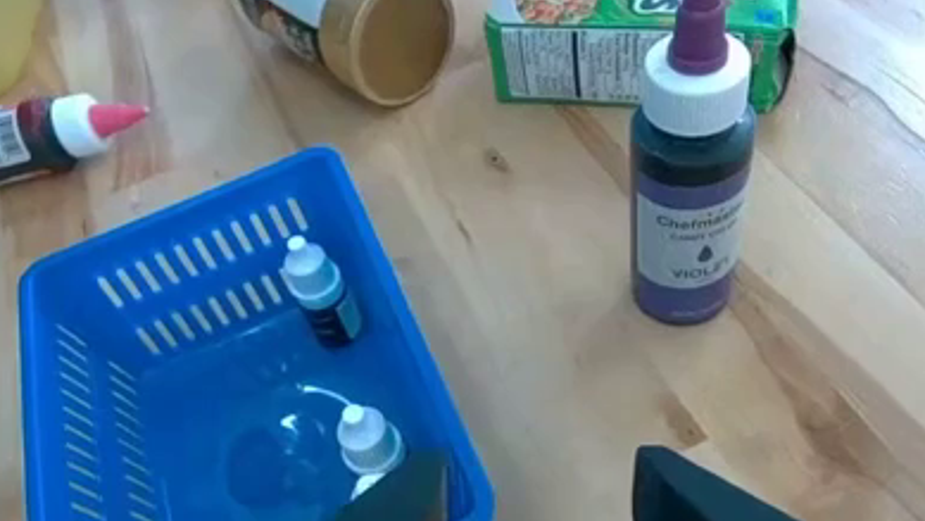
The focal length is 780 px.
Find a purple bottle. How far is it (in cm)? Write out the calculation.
Pixel: (695, 122)
Opposite edges: (631, 143), (752, 143)
Apparent span = 752 - 631 = 121 px
Physical span ≈ 3.3 cm
Depth = focal length × physical span / apparent span = 780 × 3.3 / 121 = 21.3 cm
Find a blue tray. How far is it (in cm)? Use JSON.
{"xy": [167, 334], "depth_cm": 28.6}
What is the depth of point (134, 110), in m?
0.367
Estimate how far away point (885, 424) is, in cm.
23.6
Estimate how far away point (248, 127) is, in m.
0.374
